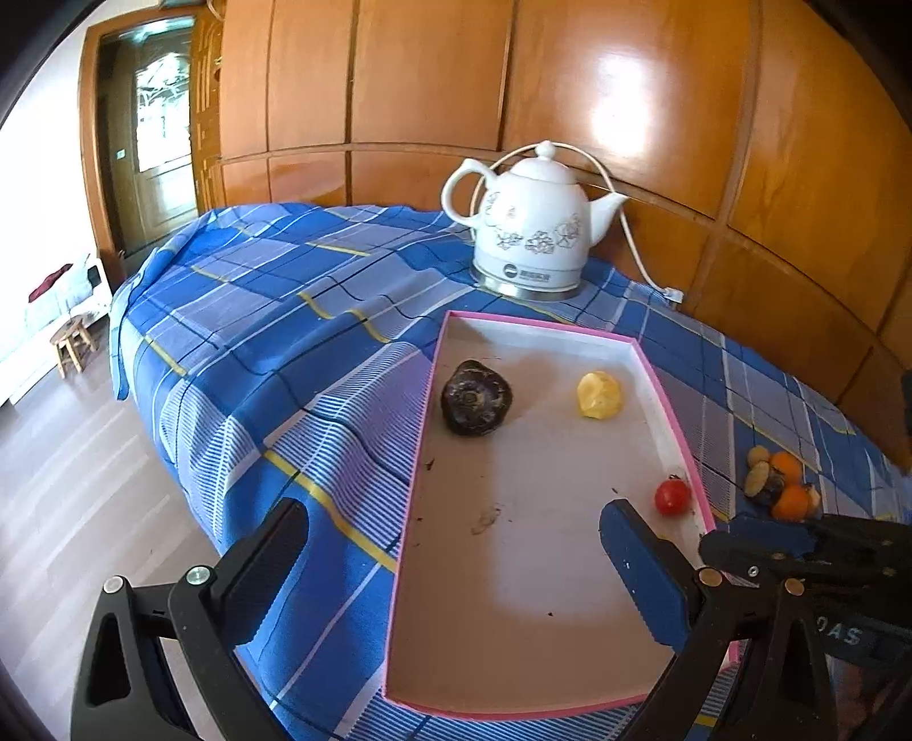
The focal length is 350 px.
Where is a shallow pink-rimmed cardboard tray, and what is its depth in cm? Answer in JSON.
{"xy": [514, 618], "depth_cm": 15.5}
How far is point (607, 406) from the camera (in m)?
0.255
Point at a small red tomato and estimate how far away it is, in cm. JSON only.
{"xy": [672, 495], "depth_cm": 19.2}
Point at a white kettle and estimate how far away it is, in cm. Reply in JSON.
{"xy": [536, 224], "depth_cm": 35.6}
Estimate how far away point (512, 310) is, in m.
0.389
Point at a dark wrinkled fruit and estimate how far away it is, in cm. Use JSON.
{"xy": [476, 397], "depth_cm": 23.6}
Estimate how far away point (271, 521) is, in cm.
8.4
